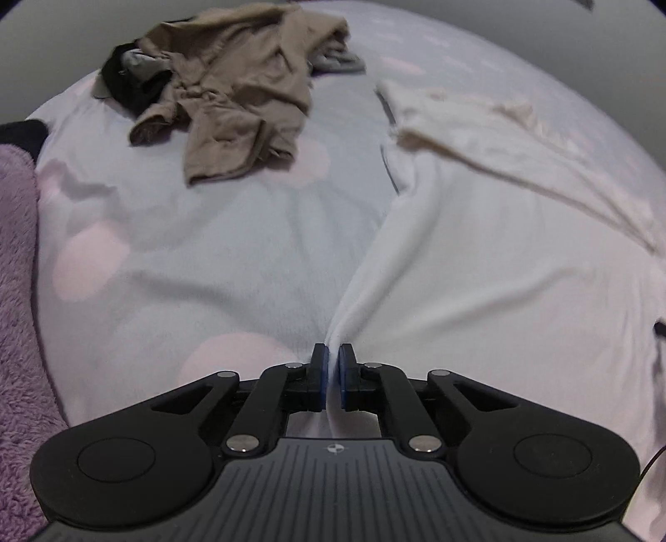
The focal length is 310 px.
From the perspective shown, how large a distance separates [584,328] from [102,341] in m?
0.36

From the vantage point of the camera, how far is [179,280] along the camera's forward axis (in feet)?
0.58

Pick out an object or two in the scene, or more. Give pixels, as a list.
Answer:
- purple fleece blanket (21,334)

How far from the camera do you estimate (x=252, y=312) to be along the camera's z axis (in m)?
0.17

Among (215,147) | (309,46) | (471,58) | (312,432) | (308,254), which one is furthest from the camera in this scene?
(471,58)

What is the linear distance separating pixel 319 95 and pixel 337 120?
6.1 centimetres

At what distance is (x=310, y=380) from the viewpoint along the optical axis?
102 millimetres

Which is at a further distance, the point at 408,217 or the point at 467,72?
the point at 467,72

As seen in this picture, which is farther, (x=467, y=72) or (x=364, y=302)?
(x=467, y=72)

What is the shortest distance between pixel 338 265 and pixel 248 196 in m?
0.09

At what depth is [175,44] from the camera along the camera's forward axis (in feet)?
0.86

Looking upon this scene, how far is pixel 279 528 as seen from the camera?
0.124 ft

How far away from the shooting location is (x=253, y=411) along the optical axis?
0.239 ft

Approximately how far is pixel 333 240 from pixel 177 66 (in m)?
0.29

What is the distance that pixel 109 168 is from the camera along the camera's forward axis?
0.22 meters

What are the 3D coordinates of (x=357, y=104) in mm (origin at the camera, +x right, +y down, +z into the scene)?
(26, -197, 312)

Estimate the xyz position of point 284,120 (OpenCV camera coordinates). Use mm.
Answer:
(-45, -143, 255)

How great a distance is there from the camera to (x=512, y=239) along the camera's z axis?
23.0 cm
